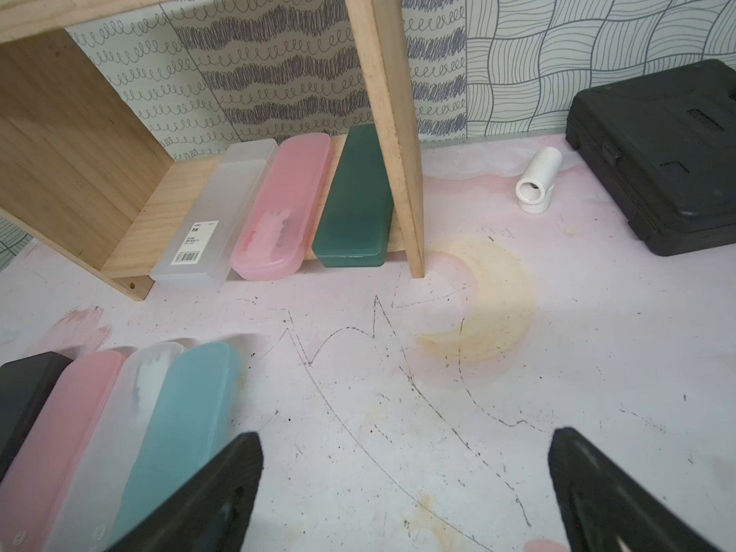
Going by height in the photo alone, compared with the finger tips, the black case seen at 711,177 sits higher.
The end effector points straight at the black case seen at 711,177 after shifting 11.6 inches to the right and 1.2 inches up.
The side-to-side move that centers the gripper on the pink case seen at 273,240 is 5.3 inches to the left.
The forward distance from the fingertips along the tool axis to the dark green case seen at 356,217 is 9.4 inches.
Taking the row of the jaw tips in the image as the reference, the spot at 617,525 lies below it.
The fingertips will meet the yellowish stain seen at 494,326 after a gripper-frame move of 3.7 inches to the right, 4.1 inches down and 7.8 inches forward.
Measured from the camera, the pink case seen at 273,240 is 12.7 inches away.
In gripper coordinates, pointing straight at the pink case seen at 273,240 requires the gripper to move down.
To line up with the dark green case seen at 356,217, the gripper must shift left.
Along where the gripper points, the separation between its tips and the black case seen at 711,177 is 9.5 inches.
